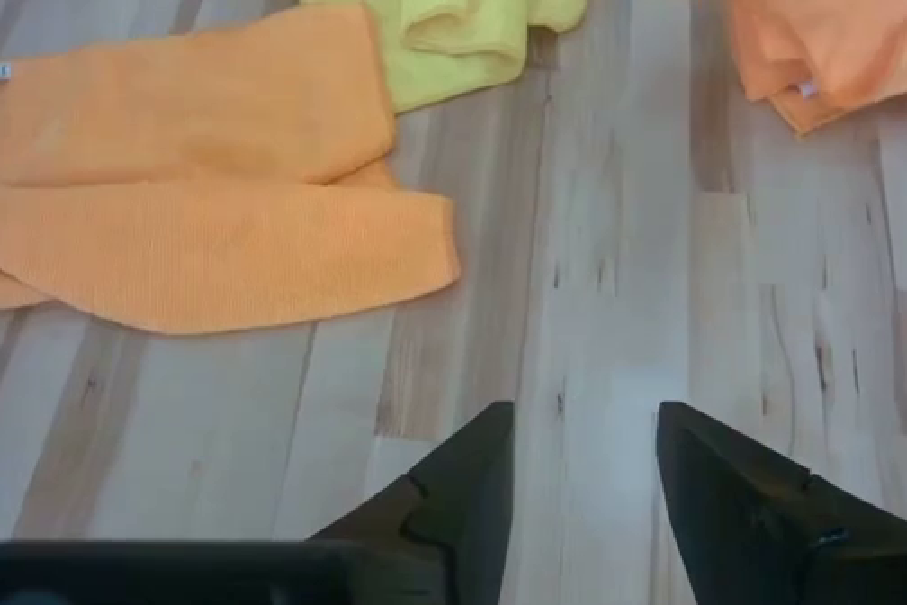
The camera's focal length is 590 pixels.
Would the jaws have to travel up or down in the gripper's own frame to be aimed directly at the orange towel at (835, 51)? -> Up.
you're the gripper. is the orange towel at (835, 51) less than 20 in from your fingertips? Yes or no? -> Yes.
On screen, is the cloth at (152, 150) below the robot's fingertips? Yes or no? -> No.
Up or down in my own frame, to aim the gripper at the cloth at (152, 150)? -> Up.
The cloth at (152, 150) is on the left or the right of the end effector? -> Left.
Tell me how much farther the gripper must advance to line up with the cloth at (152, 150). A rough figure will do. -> 30 cm.
